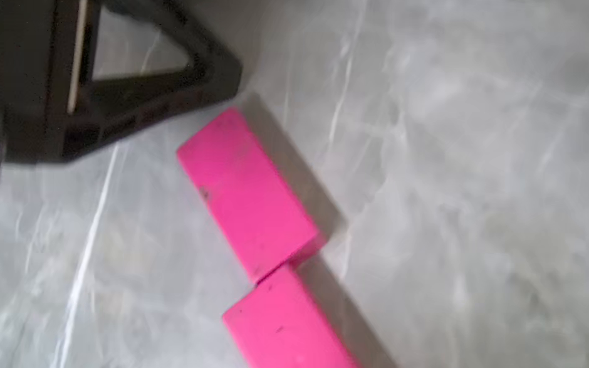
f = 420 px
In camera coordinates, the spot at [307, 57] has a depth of 0.185 m.
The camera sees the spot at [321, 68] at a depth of 0.181 m.
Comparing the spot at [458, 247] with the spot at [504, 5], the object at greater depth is the spot at [504, 5].
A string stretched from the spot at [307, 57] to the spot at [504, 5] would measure 0.078 m.
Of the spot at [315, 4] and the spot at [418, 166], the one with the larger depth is the spot at [315, 4].
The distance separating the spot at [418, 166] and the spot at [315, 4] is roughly 0.083 m.
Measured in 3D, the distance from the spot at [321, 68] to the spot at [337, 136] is 0.030 m.
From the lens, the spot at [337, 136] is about 0.169 m away.
